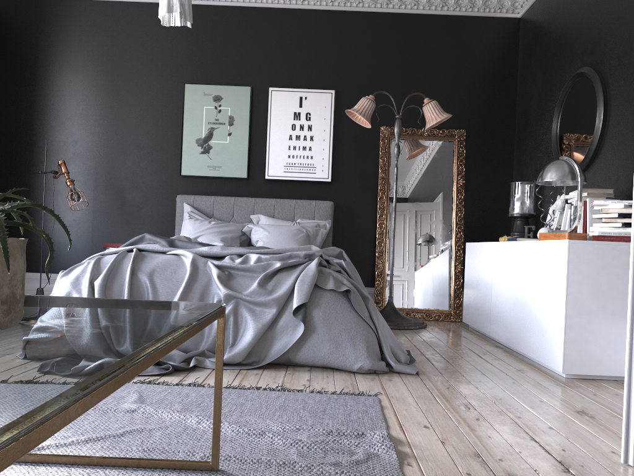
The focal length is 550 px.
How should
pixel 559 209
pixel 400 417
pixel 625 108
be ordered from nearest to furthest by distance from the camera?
pixel 400 417
pixel 625 108
pixel 559 209

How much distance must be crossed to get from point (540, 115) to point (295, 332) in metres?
3.78

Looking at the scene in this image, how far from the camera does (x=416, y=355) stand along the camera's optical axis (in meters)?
4.07

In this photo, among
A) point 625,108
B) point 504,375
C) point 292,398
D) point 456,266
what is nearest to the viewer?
point 292,398

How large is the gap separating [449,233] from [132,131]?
3854 mm

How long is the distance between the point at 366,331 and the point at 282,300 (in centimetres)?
58

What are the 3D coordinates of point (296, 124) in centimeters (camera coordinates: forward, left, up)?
(633, 24, 144)

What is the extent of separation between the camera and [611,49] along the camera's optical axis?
4291 mm

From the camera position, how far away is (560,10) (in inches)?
207

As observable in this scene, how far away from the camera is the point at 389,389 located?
3.03m

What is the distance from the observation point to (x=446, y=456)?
2074 mm

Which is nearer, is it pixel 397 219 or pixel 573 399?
pixel 573 399

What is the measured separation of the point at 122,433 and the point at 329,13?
553 centimetres

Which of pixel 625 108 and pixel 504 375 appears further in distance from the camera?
pixel 625 108

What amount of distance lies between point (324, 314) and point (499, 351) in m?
1.70

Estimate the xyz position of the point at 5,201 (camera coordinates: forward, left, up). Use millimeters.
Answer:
(6395, 3631, 557)

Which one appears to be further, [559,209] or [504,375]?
[559,209]

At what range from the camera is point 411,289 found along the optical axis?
6.19 metres

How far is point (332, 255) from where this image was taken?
4.13 meters

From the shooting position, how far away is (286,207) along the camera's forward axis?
622 centimetres

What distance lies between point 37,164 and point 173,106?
5.66ft

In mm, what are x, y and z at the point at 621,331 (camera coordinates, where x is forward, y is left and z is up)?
(3444, -1913, -516)

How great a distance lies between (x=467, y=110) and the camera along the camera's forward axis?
637 centimetres
